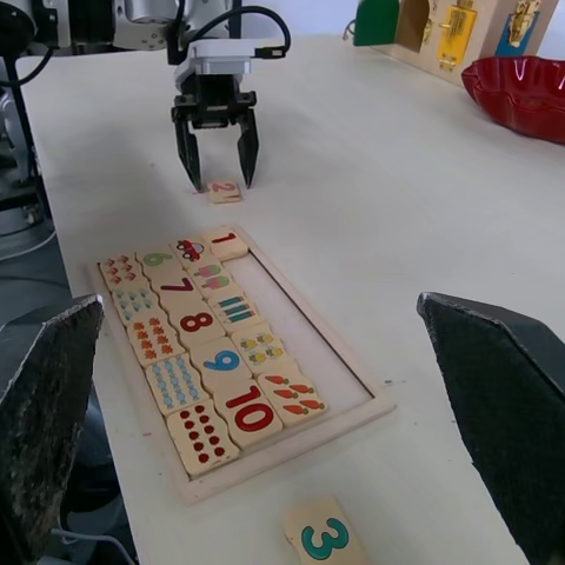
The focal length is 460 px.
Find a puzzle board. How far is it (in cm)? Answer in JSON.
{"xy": [245, 370], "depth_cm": 26.9}
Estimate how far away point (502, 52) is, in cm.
62.2
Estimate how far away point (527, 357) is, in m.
0.067
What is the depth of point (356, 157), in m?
0.484
